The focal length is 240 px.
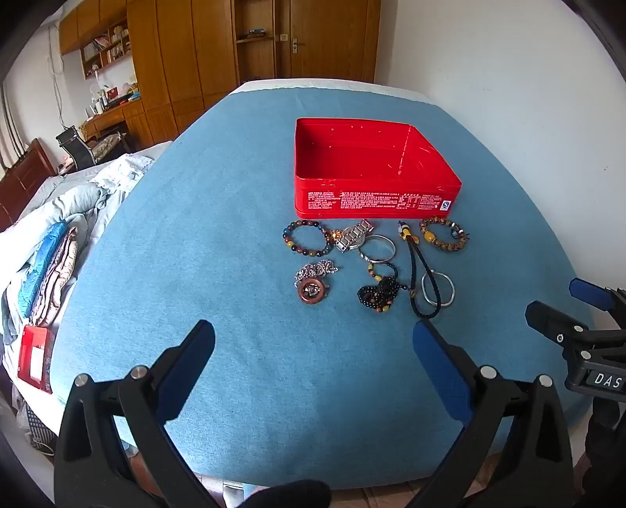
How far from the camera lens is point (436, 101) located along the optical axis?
94.2 centimetres

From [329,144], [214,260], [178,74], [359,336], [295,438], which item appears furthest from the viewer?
[178,74]

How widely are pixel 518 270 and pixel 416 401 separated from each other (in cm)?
27.3

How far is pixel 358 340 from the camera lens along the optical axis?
22.4cm

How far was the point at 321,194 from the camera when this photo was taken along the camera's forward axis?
298 mm

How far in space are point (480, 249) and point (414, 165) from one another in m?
0.225

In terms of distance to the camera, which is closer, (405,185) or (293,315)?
(293,315)

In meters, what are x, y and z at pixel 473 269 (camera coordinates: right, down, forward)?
(0.221, 0.018, 0.278)

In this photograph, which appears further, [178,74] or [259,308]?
[178,74]

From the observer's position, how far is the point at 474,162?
494mm

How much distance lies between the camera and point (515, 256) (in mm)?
295

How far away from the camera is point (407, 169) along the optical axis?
1.393ft

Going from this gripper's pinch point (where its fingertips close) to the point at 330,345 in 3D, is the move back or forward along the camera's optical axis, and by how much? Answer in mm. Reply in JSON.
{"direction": "forward", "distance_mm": 90}

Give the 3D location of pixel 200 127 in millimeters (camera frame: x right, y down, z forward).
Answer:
(-329, -377, 572)

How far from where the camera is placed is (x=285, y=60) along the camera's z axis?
1.911 metres

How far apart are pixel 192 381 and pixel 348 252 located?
0.795 feet

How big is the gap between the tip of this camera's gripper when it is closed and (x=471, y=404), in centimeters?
9.3

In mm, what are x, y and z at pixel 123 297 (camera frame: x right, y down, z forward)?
(-251, 53, 241)

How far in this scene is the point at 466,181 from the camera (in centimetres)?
42.0

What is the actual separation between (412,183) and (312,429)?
0.993 feet

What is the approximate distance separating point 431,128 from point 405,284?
612mm

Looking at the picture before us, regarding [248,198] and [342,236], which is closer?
[342,236]

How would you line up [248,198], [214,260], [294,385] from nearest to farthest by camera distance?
1. [294,385]
2. [214,260]
3. [248,198]

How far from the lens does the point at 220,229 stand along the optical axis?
0.315 meters

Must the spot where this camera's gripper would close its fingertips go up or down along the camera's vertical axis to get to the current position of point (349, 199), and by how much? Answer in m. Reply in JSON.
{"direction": "up", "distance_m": 0.110}

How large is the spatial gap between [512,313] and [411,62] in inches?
67.51

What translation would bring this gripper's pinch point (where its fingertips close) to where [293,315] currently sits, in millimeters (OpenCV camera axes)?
(-21, 25, 110)
